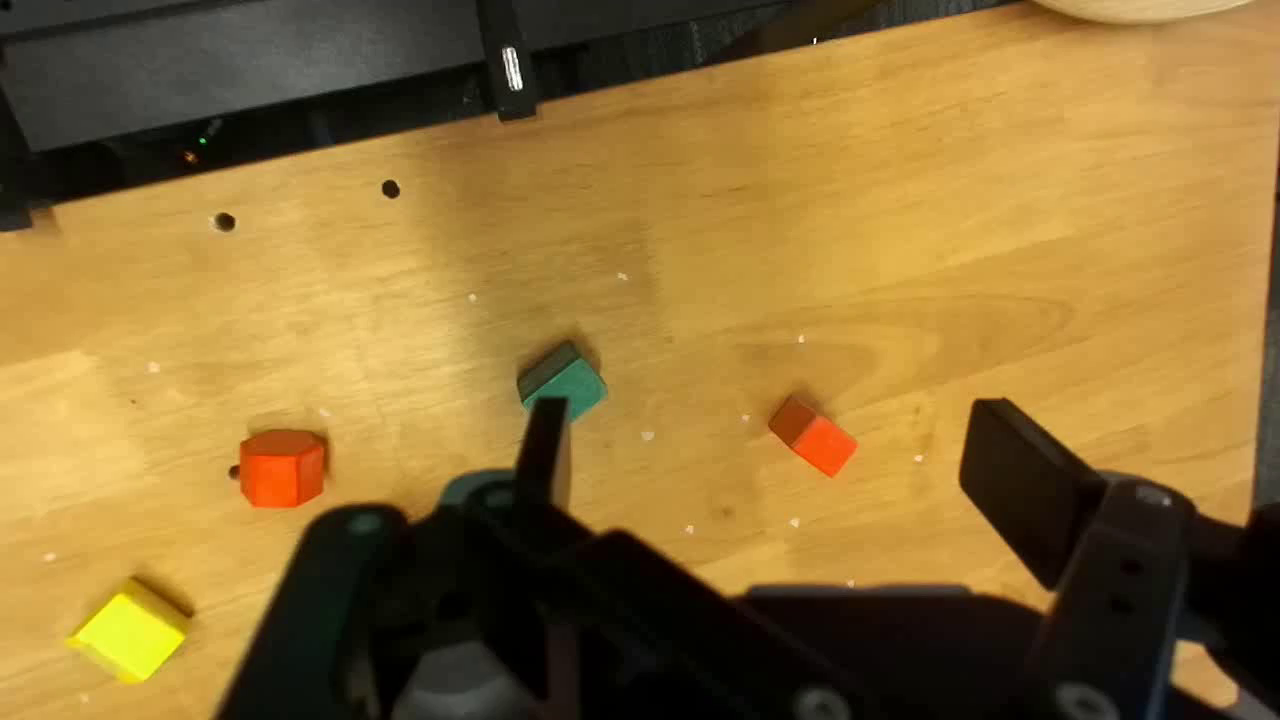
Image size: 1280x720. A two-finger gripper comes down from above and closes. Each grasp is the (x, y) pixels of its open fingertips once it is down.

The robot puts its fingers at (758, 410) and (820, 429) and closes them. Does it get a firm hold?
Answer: No

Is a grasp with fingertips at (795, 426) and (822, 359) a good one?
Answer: No

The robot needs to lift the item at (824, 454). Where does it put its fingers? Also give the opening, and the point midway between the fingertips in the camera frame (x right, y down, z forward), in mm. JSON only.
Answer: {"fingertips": [[782, 460], [828, 398]], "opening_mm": 48, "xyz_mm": [100, 40, 454]}

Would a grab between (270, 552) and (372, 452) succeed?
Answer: No

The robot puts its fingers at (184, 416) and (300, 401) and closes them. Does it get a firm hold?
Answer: No

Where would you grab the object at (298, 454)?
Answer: [[232, 471], [343, 454]]

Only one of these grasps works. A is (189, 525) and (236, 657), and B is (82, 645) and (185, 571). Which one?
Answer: B

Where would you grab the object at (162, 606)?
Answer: [[76, 621], [207, 614]]

